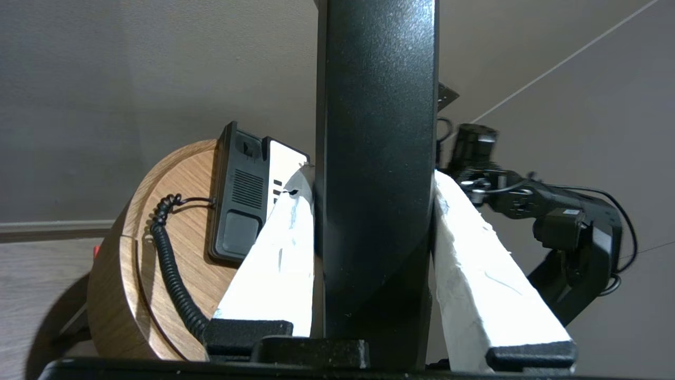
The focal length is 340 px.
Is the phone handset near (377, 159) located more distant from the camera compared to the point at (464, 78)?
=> no
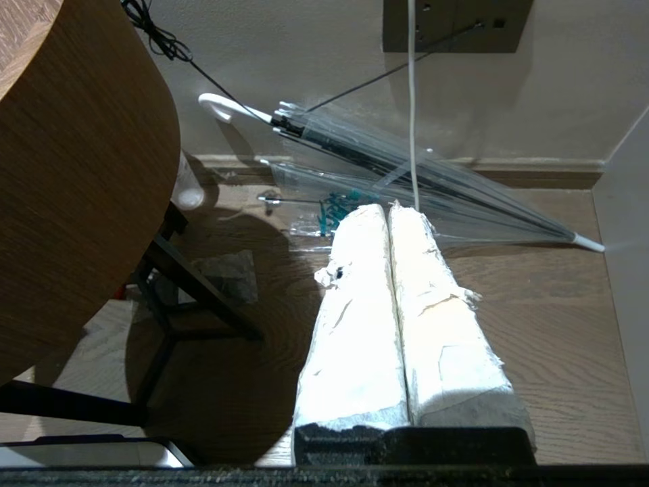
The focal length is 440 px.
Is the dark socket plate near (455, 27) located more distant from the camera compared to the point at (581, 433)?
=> no
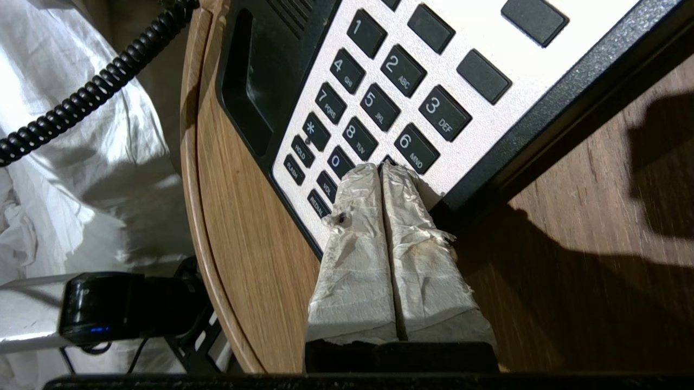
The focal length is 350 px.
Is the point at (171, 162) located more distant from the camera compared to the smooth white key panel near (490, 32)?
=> yes
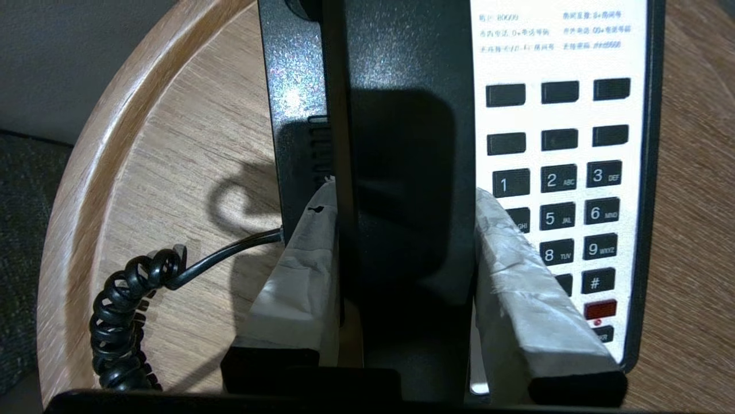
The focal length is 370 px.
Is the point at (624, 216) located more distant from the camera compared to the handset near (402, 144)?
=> yes
